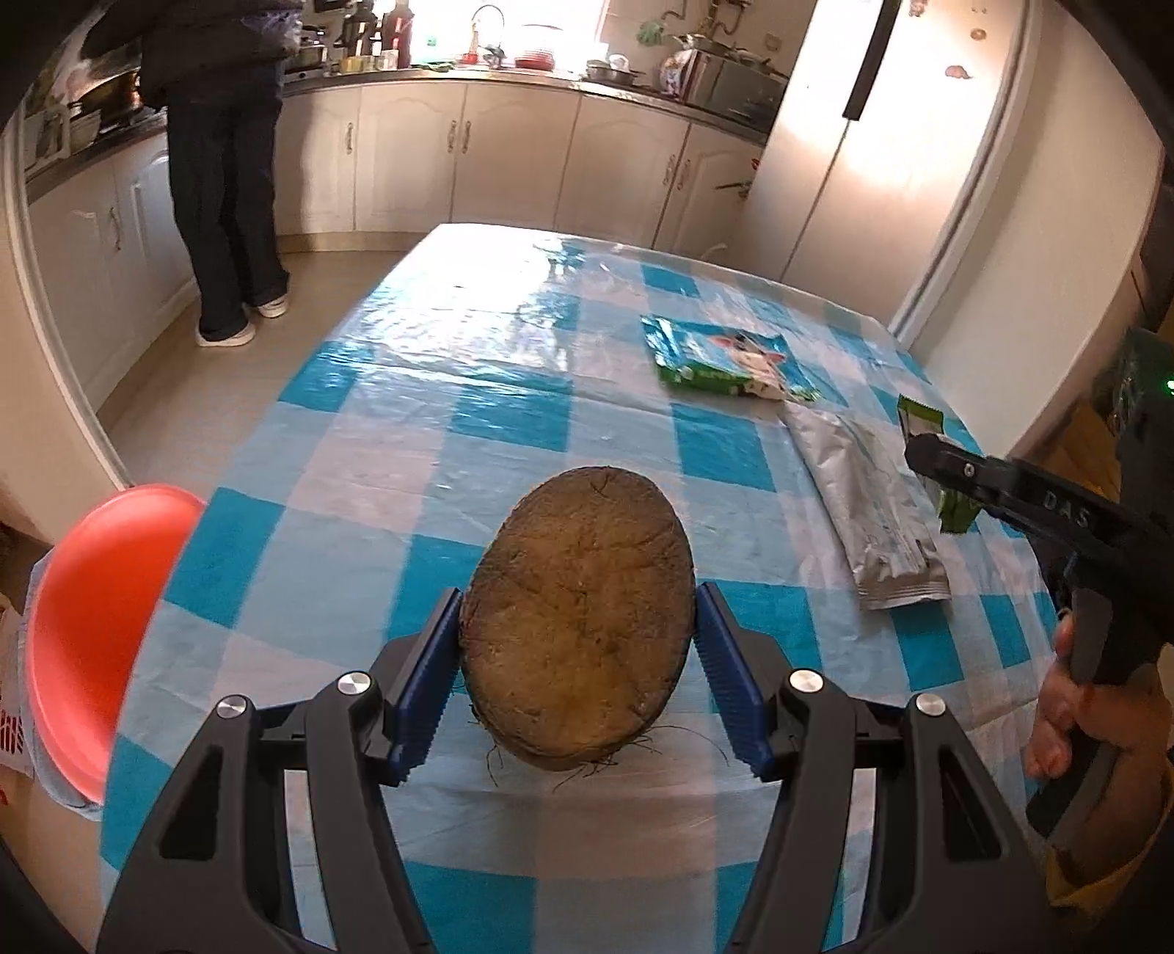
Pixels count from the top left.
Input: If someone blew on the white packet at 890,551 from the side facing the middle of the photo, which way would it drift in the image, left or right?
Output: right
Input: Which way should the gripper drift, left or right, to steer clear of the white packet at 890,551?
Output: left
